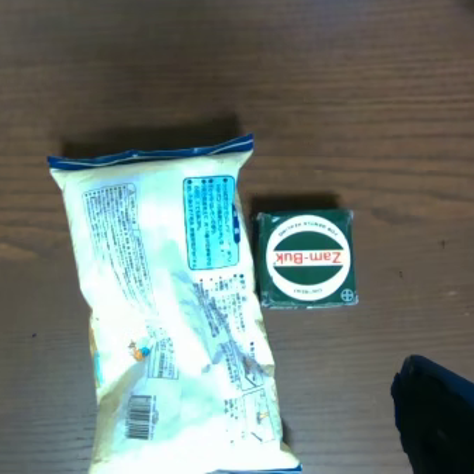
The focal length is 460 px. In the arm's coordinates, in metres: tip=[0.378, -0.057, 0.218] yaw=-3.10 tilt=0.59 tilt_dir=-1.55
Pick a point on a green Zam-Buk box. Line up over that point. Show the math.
Green Zam-Buk box: pixel (305, 256)
Spot straight below the gripper: (164, 317)
Gap right in the picture ≈ 0.092 m
Gap up in the picture ≈ 0.038 m
Picture right, in the arm's axes = (cos(yaw), sin(yaw)) = (cos(-3.10), sin(-3.10)) = (-0.999, -0.042)
Picture up, in the arm's axes = (-sin(yaw), cos(yaw)) = (0.042, -0.999)
Move = gap right × picture right + gap up × picture up = 0.092 × (-0.999, -0.042) + 0.038 × (0.042, -0.999) = (-0.090, -0.042) m
New position = tip + move = (0.378, -0.057) + (-0.090, -0.042) = (0.288, -0.099) m
Distance to move = √((-0.090)² + (-0.042)²) = 0.099 m
Already lined up (within 0.02 m)? 0.099 ≥ 0.02, so no
